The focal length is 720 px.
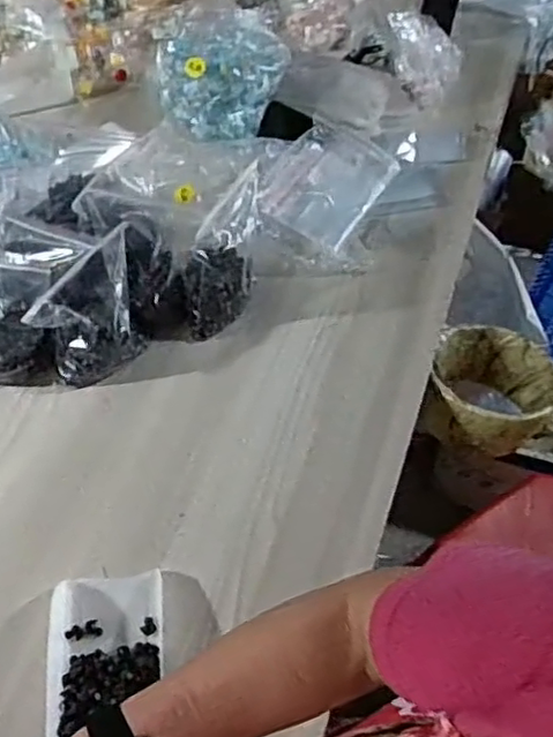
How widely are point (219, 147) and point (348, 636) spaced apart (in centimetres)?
80.8

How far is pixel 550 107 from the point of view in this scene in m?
2.024

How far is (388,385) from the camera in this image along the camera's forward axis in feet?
2.852

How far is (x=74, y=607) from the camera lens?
70.1 cm

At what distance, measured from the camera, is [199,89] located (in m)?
1.067

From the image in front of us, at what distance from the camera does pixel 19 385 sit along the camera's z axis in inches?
33.72

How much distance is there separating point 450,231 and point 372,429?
13.54 inches

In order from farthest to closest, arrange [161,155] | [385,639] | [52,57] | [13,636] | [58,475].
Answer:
[52,57] > [161,155] > [58,475] > [13,636] > [385,639]

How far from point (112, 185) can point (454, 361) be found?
0.524 m

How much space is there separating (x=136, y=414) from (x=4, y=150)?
0.457 metres

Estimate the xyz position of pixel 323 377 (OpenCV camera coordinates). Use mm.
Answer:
(58, 12, 880)

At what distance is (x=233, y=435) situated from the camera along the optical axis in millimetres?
839

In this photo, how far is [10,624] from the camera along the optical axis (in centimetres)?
69.8

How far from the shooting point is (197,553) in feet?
2.477

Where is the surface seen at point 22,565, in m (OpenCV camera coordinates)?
(-0.265, 0.206, 0.734)

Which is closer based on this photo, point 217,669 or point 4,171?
point 217,669

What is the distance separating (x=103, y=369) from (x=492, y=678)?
64.6 cm

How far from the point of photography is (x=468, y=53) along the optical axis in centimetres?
123.1

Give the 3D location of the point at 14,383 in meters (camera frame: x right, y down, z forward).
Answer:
(-0.311, 0.018, 0.843)

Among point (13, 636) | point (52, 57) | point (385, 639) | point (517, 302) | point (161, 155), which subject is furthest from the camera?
point (517, 302)

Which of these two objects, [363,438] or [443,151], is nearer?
[363,438]

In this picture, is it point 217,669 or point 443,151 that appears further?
point 443,151

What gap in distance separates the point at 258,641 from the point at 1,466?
1.599ft
